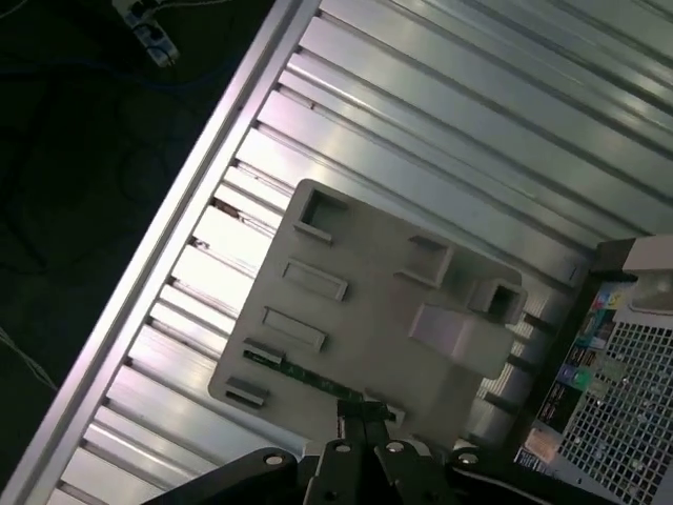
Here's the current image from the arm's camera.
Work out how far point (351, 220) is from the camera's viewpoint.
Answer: I'd estimate 14.4 inches.
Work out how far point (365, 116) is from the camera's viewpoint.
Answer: I'd estimate 14.9 inches.
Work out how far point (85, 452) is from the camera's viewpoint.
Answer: I'd estimate 14.1 inches.
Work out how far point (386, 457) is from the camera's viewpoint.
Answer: I'd estimate 4.5 inches.
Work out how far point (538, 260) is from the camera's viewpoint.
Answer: I'd estimate 14.8 inches.
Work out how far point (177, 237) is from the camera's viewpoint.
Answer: I'd estimate 14.5 inches.
